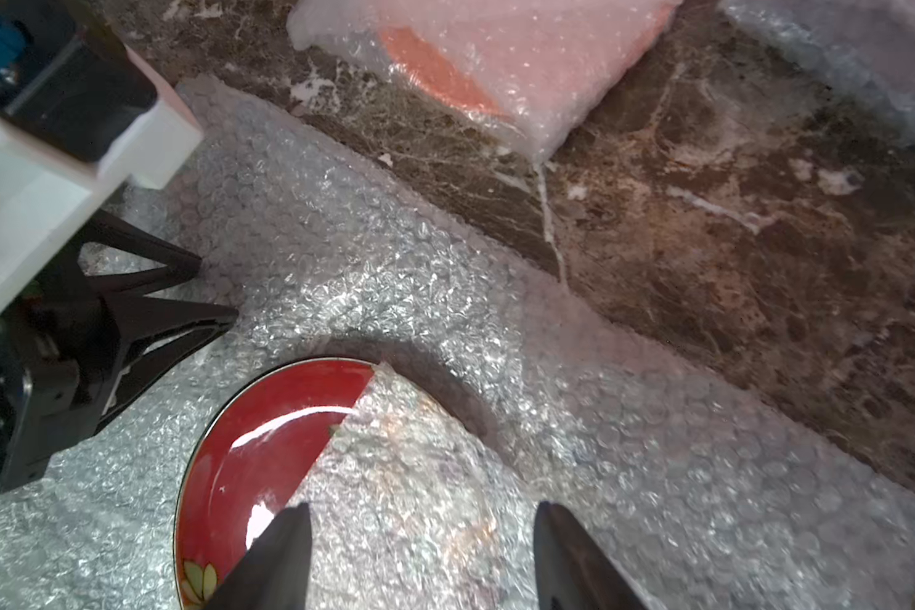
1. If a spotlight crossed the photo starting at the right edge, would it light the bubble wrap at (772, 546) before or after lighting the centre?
Before.
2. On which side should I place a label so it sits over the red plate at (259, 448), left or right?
Left.
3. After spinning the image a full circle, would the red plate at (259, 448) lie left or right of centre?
Left.
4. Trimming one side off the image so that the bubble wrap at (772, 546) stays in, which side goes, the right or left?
Left.
